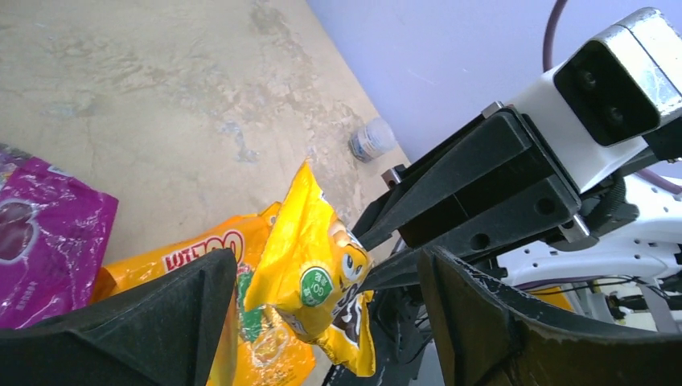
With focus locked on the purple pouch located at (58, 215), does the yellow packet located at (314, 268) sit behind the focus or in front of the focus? In front of the focus
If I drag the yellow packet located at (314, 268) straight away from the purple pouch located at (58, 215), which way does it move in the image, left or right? Right
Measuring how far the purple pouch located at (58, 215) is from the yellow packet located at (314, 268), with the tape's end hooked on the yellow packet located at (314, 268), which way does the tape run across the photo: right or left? Left
